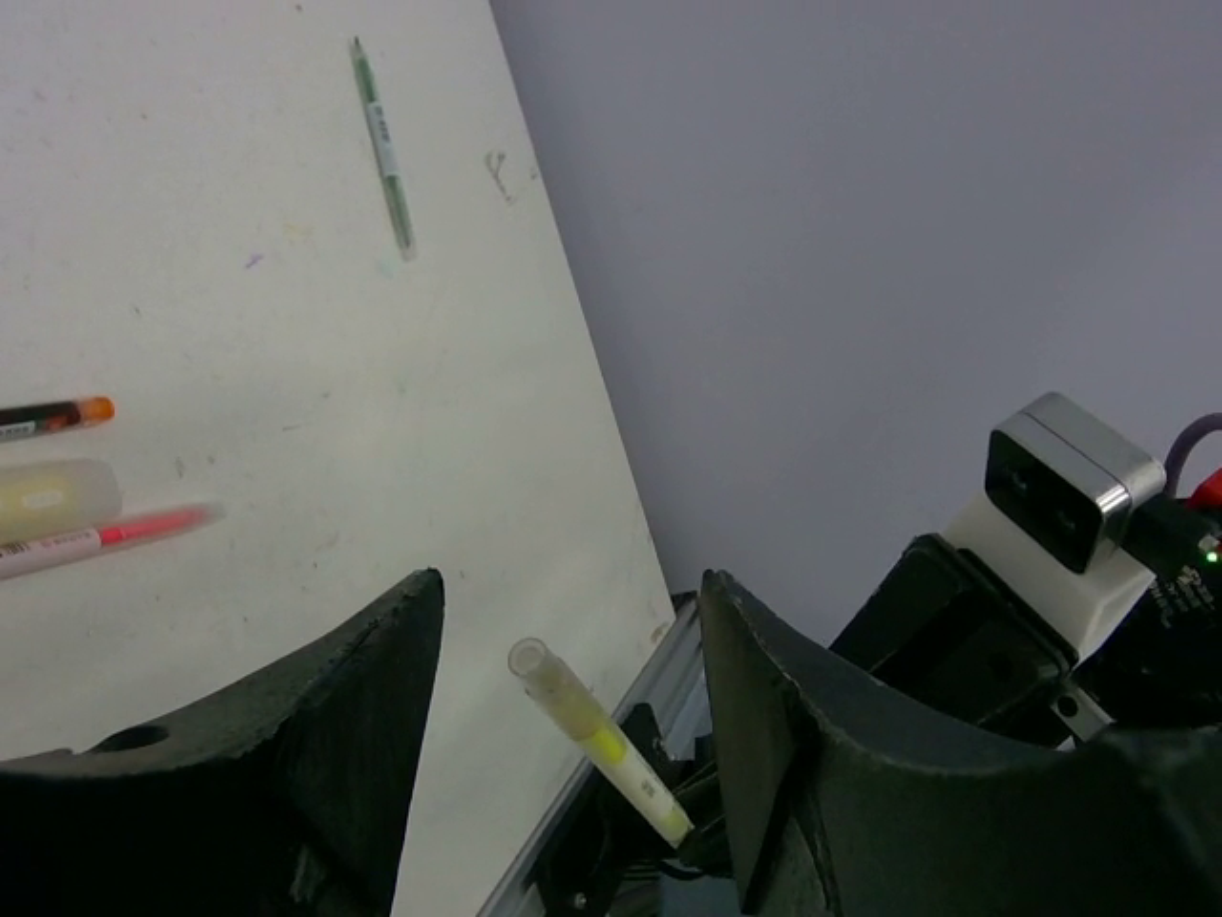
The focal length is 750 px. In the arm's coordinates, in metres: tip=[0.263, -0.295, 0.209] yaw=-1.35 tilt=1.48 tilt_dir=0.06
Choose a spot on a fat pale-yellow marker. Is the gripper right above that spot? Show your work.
Fat pale-yellow marker: at (652, 793)
Spot straight below the gripper: (16, 707)
Gap right in the image ~ 0.067 m
Gap up in the image ~ -0.029 m
Image right, in the arm's axes = (cos(yaw), sin(yaw)) = (cos(-1.35), sin(-1.35)) = (0.219, -0.976)
Image up, in the arm's axes = (-sin(yaw), cos(yaw)) = (0.976, 0.219)
Move = gap right * image right + gap up * image up = 0.067 * (0.219, -0.976) + (-0.029) * (0.976, 0.219) = (-0.014, -0.072) m
Goal = tip + move = (0.263, -0.295) + (-0.014, -0.072) = (0.249, -0.367) m
Length of the move = sqrt((-0.014)**2 + (-0.072)**2) = 0.073 m
Lined up (within 0.02 m)? 0.073 >= 0.02, so no
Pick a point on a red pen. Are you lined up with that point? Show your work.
Red pen: at (31, 554)
Spot straight below the gripper: (16, 707)
Gap right in the image ~ -0.017 m (as if seen from straight overhead; perspective puts the point's pixel right of the landing spot)
Gap up in the image ~ 0.044 m
Image right, in the arm's axes = (cos(yaw), sin(yaw)) = (cos(-1.35), sin(-1.35)) = (0.219, -0.976)
Image up, in the arm's axes = (-sin(yaw), cos(yaw)) = (0.976, 0.219)
Move = gap right * image right + gap up * image up = -0.017 * (0.219, -0.976) + 0.044 * (0.976, 0.219) = (0.039, 0.026) m
Goal = tip + move = (0.263, -0.295) + (0.039, 0.026) = (0.302, -0.269) m
Length of the move = sqrt(0.039**2 + 0.026**2) = 0.047 m
Lined up (within 0.02 m)? 0.047 >= 0.02, so no
